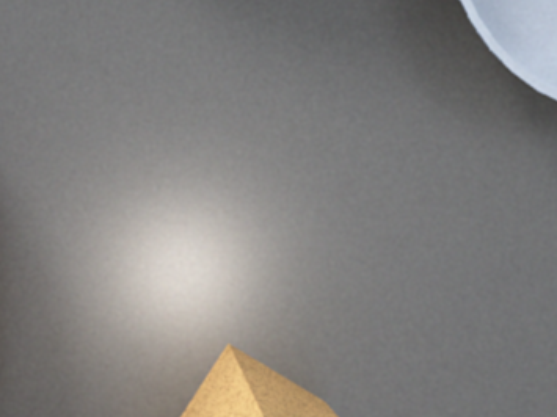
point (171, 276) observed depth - 8 inches
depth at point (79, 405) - 8 inches
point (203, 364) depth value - 8 inches
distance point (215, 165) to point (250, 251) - 1 inch
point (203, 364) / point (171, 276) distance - 1 inch
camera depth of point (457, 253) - 8 inches
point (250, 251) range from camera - 8 inches
